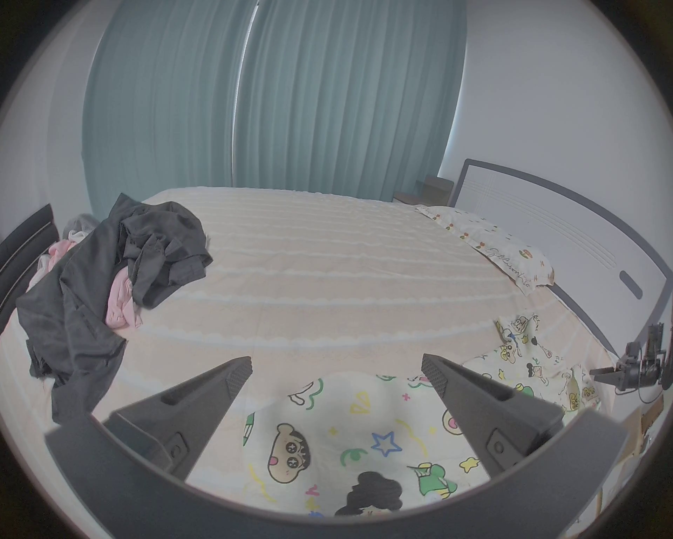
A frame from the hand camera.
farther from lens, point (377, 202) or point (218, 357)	point (377, 202)
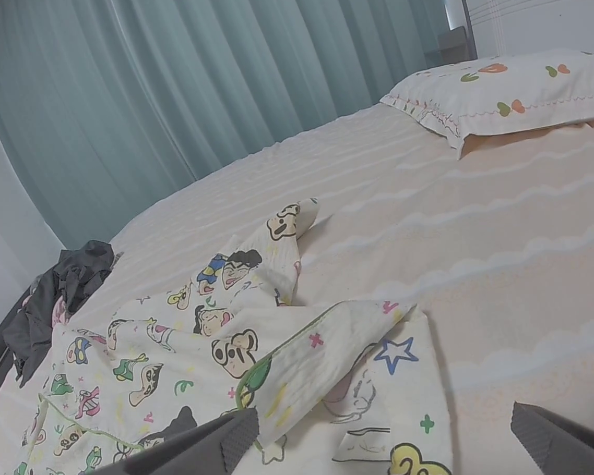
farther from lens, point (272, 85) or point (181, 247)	point (272, 85)
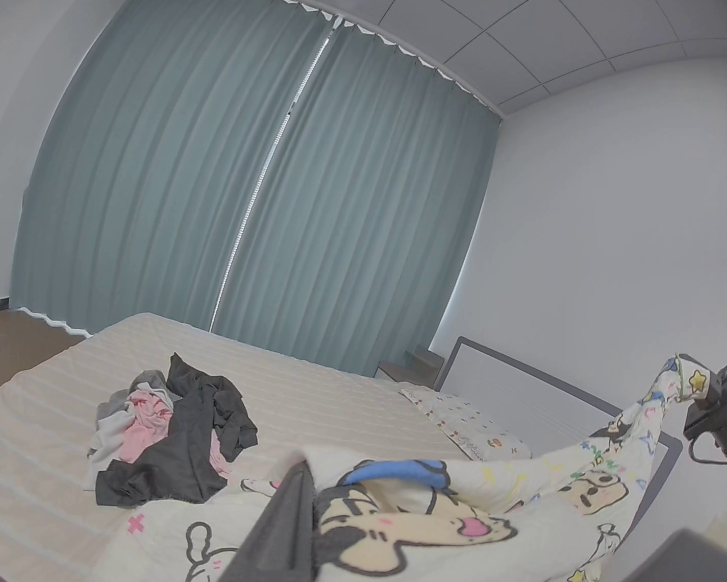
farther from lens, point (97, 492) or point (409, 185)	point (409, 185)
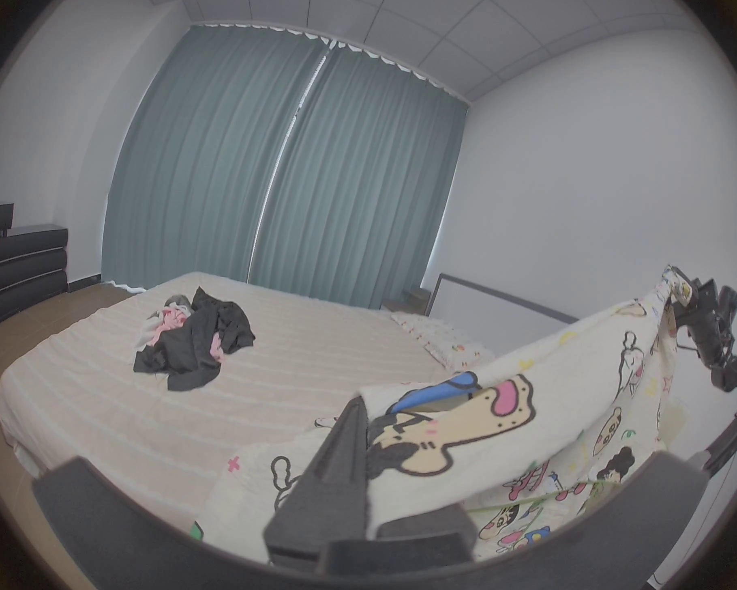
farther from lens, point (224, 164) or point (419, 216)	point (419, 216)
